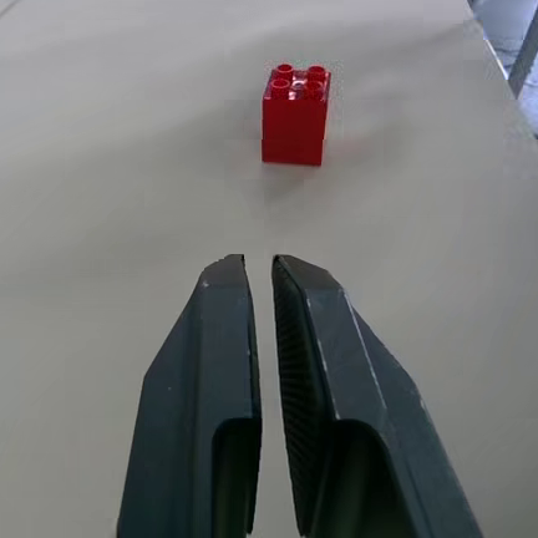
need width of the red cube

The red cube: about 1.3in.

